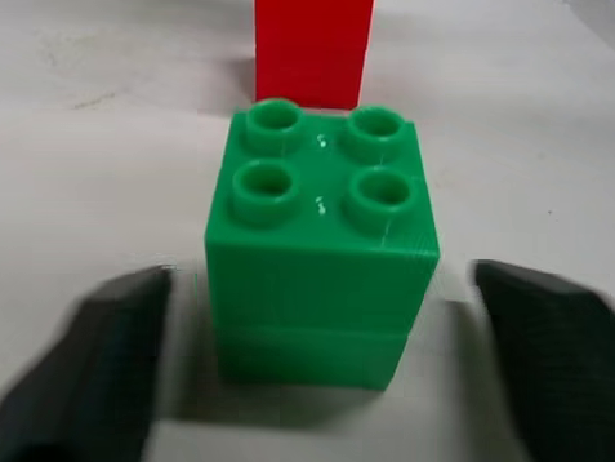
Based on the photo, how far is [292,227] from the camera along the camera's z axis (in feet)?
0.239

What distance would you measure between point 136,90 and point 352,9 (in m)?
0.072

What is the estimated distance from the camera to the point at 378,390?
9.4cm

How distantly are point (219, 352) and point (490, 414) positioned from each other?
50 millimetres

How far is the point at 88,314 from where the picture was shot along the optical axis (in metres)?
0.075

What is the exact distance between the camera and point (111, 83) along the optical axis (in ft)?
0.535

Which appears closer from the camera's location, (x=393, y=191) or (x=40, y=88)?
(x=393, y=191)

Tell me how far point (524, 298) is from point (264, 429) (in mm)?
49

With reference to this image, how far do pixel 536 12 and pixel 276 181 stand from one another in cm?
19.8

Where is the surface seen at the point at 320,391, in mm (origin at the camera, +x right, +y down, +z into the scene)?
(2, 30, 93)

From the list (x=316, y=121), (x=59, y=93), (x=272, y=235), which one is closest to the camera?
(x=272, y=235)

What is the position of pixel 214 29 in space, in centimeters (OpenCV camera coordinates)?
(-3.5, -7.6, 19.2)

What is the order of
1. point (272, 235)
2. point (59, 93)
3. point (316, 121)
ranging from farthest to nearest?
point (59, 93) > point (316, 121) > point (272, 235)

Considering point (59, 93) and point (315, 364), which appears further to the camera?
point (59, 93)

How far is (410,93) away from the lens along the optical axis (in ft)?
0.555

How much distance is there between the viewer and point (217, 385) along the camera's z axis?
9.2cm

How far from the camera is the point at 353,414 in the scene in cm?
9.1

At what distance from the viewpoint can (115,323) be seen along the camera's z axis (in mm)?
73

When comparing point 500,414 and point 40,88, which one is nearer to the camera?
point 500,414

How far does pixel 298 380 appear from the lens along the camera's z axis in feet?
0.301

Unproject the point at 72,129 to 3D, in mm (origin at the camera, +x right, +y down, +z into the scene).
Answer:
(-68, -30, 146)
